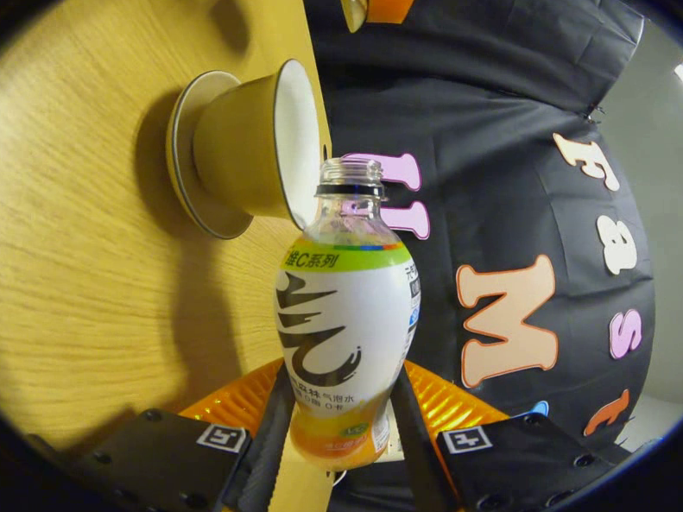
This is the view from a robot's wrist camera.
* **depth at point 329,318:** 9.3 cm
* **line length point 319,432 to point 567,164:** 115.2 cm
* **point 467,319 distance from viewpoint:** 61.9 cm
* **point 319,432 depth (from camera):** 11.1 cm
